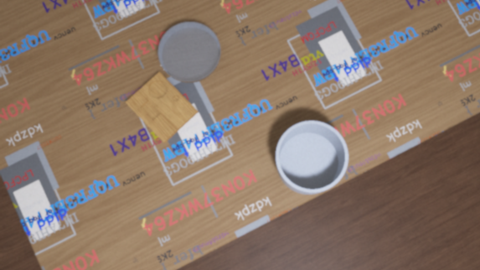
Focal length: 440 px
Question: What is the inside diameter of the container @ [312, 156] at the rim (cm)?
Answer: 10.0 cm

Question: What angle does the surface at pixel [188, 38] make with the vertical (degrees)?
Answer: 90°

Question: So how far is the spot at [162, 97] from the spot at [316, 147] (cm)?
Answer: 26.8 cm

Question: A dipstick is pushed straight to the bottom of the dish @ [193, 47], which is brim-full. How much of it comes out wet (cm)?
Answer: 1.3 cm

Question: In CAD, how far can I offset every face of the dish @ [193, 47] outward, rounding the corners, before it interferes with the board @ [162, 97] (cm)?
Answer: 0.7 cm

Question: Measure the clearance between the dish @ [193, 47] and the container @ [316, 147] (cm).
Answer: 16.4 cm

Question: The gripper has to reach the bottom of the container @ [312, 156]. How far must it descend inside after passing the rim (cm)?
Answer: 5.5 cm

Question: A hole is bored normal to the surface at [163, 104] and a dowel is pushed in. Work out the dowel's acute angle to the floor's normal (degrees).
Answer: 0°

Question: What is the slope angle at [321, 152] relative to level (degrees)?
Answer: 0°

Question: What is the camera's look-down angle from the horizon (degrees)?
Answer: 77°

